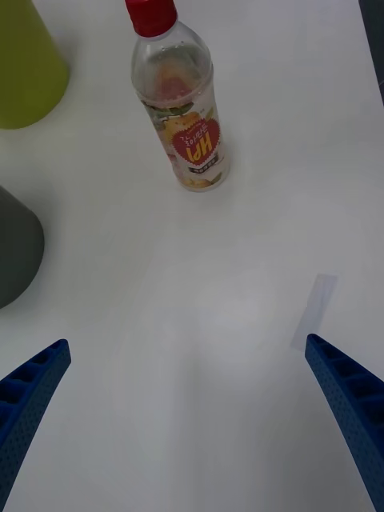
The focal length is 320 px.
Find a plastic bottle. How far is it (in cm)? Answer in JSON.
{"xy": [180, 112], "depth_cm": 25.8}
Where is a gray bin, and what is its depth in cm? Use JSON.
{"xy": [14, 252], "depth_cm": 36.0}
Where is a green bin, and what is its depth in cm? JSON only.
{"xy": [26, 67], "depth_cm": 41.7}
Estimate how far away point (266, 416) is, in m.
0.30
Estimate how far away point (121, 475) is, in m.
0.32
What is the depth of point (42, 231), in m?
0.42
